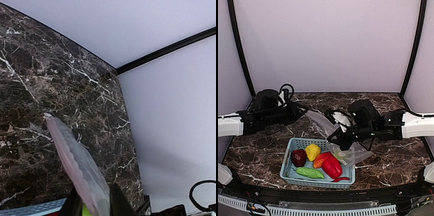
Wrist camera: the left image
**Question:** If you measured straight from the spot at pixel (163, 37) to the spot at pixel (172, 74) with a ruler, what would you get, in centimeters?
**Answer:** About 19.2 centimeters, straight-line.

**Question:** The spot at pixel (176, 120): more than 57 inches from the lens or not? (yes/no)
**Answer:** no

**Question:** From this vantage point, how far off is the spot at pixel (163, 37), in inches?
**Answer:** Estimated at 26.9 inches.

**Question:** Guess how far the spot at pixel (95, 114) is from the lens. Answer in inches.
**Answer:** 20.5 inches.

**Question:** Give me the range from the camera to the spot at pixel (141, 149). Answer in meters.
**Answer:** 0.777 meters.

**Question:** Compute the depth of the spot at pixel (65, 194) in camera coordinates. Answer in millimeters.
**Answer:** Roughly 307 millimeters from the viewpoint.

